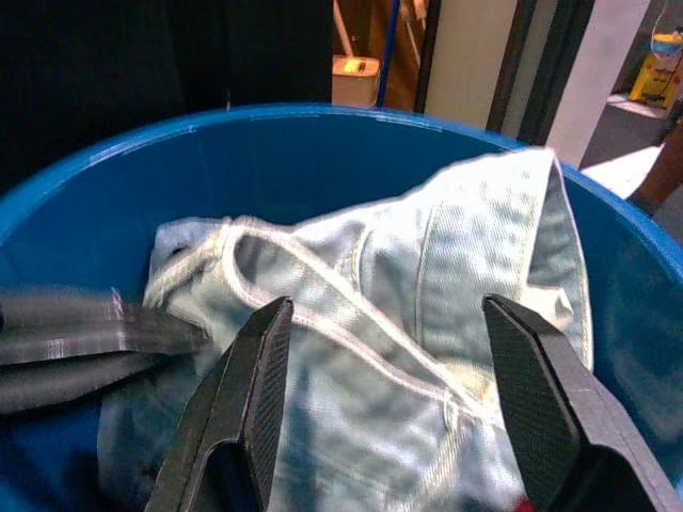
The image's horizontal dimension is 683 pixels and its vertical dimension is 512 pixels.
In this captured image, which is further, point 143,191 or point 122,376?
point 143,191

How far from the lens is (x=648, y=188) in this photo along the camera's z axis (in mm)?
1065

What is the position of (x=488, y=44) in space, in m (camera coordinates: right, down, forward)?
(0.316, -0.443, 0.928)

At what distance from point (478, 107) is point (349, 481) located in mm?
974

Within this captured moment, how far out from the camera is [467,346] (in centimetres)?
20.8

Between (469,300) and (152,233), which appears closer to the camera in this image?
(469,300)

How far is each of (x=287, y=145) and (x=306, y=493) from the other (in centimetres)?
22.2

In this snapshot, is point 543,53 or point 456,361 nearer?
point 456,361

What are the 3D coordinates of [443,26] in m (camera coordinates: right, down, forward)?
(0.242, -0.531, 1.023)

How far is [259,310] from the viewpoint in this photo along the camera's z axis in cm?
10.5

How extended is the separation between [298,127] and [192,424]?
10.27 inches

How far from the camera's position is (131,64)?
0.285 meters

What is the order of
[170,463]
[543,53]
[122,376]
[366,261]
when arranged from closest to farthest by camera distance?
[170,463] → [122,376] → [366,261] → [543,53]

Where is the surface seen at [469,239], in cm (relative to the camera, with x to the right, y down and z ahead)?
(5.9, -0.5, 20.0)

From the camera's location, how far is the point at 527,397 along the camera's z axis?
87mm

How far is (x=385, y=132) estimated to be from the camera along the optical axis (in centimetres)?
31.3

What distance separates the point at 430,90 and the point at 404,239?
40.13 inches

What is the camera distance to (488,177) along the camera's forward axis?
20.8cm

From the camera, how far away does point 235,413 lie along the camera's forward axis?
0.073 metres

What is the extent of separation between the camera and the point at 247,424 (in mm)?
71

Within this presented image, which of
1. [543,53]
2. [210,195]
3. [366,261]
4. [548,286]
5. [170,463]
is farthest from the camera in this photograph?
[543,53]

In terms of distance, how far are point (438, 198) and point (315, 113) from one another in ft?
0.453

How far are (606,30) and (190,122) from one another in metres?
1.017
